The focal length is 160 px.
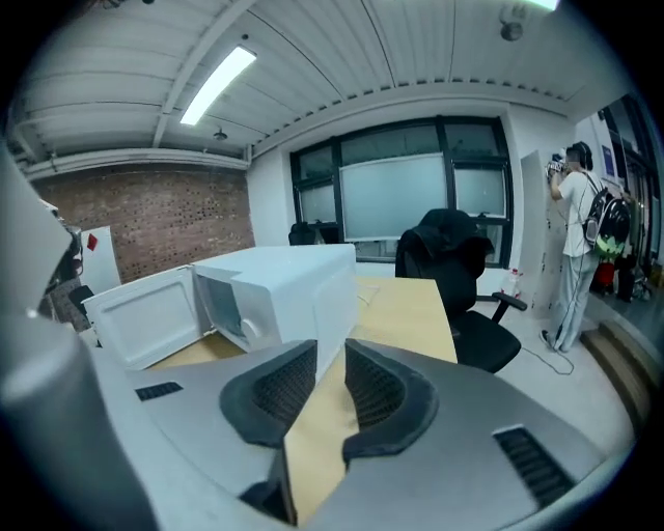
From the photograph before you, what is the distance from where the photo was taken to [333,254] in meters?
0.33

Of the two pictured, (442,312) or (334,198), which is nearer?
(442,312)

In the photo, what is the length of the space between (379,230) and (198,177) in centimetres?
344.4

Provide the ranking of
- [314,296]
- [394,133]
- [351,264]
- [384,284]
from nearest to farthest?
[314,296] → [351,264] → [384,284] → [394,133]

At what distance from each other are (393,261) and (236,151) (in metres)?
3.90

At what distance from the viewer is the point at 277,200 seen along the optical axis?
9.433 feet

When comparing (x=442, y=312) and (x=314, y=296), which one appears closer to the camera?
(x=314, y=296)

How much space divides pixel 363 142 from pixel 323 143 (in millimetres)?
758

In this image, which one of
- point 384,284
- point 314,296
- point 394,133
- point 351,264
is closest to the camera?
point 314,296

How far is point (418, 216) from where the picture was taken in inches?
84.96

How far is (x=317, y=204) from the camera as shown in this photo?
9.468 feet

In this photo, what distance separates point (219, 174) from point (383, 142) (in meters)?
3.14

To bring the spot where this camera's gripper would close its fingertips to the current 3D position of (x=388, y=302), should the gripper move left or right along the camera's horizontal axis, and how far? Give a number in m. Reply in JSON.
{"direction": "right", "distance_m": 0.241}

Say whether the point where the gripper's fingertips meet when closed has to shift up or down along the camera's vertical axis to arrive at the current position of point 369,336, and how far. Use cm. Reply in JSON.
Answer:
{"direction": "down", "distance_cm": 16.4}

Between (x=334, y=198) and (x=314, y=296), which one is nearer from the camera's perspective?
(x=314, y=296)

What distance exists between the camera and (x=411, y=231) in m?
0.82

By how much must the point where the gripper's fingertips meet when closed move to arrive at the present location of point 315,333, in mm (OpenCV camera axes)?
(-19, 78, 166)

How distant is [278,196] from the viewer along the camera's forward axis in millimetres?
2842

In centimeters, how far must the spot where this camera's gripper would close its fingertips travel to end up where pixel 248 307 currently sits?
15.8

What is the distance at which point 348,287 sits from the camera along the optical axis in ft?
1.29

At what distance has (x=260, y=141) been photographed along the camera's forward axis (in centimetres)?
255.2

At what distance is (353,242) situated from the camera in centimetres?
277.5

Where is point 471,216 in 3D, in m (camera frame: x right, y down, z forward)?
(2.010, -0.656, 1.737)

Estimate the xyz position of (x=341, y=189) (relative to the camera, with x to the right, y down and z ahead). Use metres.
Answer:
(0.203, -1.277, 2.589)

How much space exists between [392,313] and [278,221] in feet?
9.63

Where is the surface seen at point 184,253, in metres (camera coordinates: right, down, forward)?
(-2.552, -0.152, 2.154)

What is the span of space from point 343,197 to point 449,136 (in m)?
1.97
